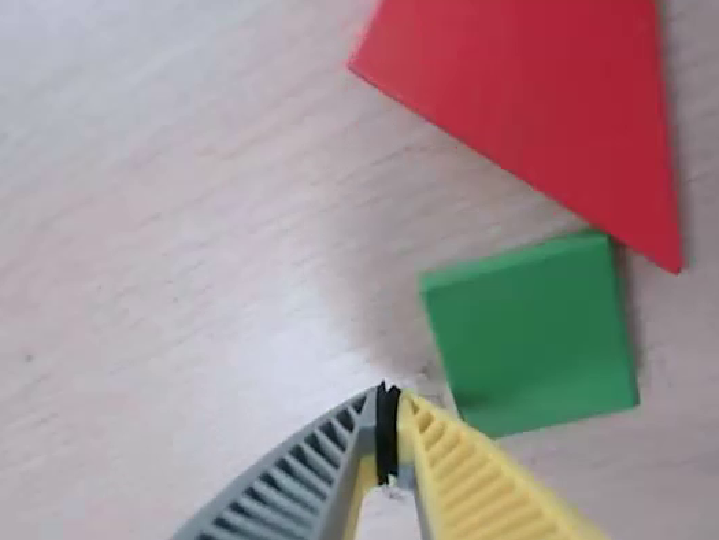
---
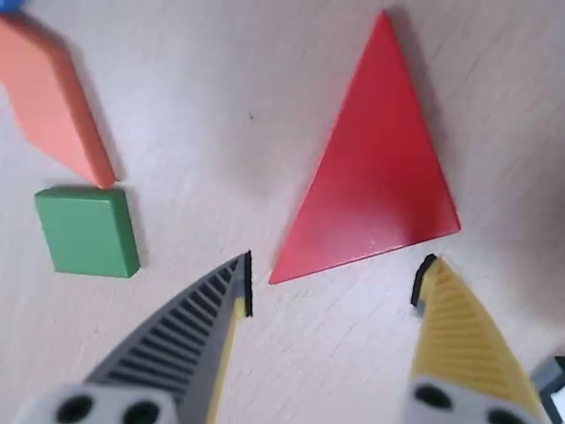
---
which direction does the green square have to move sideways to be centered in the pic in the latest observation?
Right

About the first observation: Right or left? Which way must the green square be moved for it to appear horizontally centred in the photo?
Left

